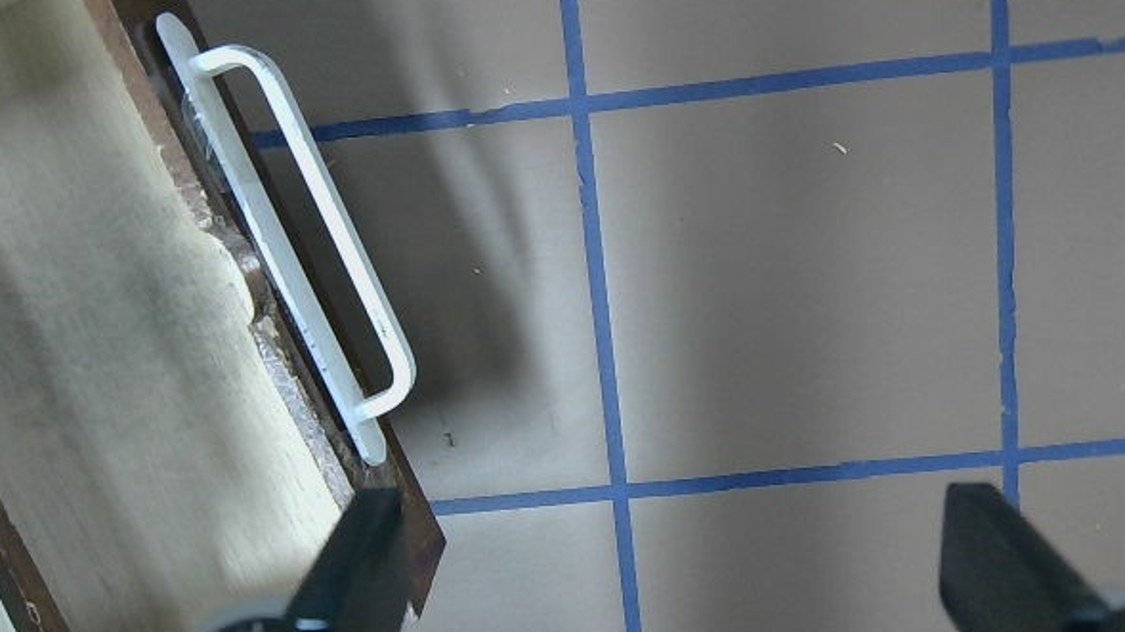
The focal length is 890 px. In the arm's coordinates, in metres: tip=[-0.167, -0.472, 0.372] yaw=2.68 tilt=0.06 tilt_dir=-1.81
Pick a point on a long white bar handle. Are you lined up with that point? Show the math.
Long white bar handle: pixel (199, 67)
Going straight down, the gripper lands at: (649, 258)
Gap right in the image ~ -0.181 m
Gap up in the image ~ 0.099 m
Image right, in the arm's axes = (cos(yaw), sin(yaw)) = (cos(2.68), sin(2.68)) = (-0.895, 0.445)
Image up, in the arm's axes = (-sin(yaw), cos(yaw)) = (-0.445, -0.895)
Move = gap right * image right + gap up * image up = -0.181 * (-0.895, 0.445) + 0.099 * (-0.445, -0.895) = (0.118, -0.169) m
New position = tip + move = (-0.167, -0.472) + (0.118, -0.169) = (-0.049, -0.641) m
Length of the move = sqrt(0.118**2 + (-0.169)**2) = 0.206 m
Lined up (within 0.02 m)? 0.206 >= 0.02, so no
